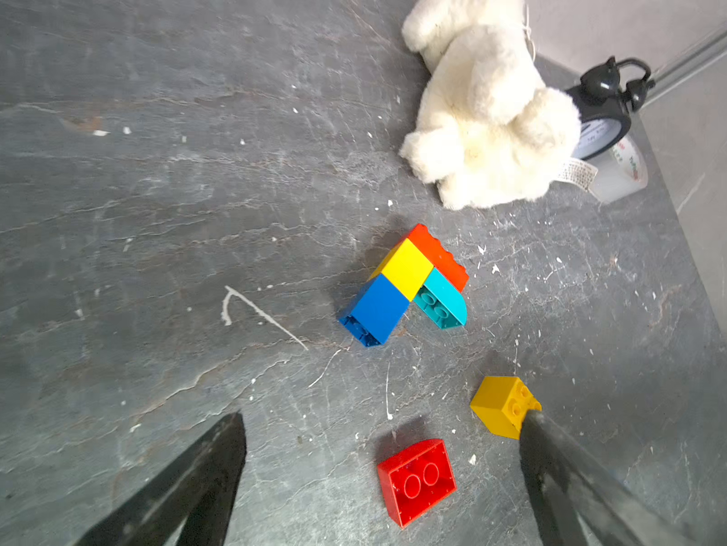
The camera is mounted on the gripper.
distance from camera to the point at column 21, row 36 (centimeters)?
21.0 cm
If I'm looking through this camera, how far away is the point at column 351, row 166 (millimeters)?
281 mm
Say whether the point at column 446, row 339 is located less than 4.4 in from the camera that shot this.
no
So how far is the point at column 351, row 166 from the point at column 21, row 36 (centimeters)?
23.2 cm
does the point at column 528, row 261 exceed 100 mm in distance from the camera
yes
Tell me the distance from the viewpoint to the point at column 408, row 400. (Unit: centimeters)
24.7 cm
